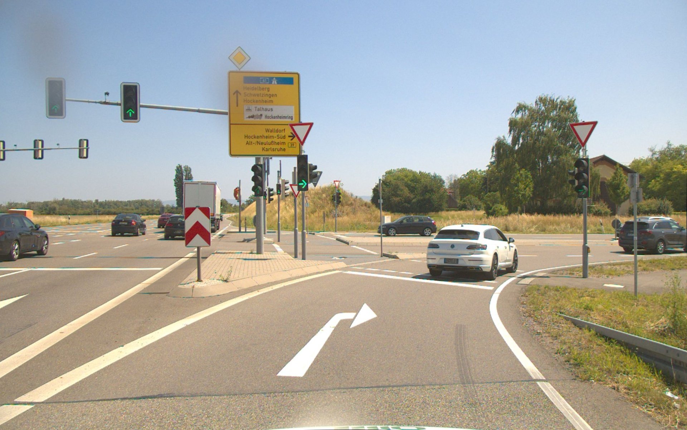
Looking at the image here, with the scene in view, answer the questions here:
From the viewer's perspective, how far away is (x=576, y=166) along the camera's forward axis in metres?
74.1

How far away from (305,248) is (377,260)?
7.57 meters

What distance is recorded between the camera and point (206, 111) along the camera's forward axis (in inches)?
839

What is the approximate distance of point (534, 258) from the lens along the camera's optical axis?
951 inches

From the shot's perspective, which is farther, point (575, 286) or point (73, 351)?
point (575, 286)

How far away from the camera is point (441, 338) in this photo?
24.0 ft

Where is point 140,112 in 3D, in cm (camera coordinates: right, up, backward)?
(-747, 339, -2071)

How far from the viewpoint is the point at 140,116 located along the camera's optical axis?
68.1 ft

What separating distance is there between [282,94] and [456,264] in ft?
33.1

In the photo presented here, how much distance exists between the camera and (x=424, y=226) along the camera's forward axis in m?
41.4

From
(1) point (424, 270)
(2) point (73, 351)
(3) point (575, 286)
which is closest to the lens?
(2) point (73, 351)

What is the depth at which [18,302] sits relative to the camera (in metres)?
10.1

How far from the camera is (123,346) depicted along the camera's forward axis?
6713 mm

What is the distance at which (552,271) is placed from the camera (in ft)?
61.0

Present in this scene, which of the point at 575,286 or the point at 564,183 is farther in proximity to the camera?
the point at 564,183

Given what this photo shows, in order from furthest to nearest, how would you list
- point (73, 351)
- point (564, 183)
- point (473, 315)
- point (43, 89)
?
1. point (564, 183)
2. point (43, 89)
3. point (473, 315)
4. point (73, 351)

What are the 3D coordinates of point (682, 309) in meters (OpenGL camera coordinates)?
(5.26, -1.48, -9.11)

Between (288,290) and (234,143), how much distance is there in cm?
1030

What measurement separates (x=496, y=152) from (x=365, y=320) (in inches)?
2861

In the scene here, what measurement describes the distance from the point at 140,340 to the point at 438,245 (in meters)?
9.46

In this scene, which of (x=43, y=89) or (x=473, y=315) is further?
(x=43, y=89)

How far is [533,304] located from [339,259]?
11.7m

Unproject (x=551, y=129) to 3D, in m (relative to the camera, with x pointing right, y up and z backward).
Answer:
(26.59, 10.23, -75.78)
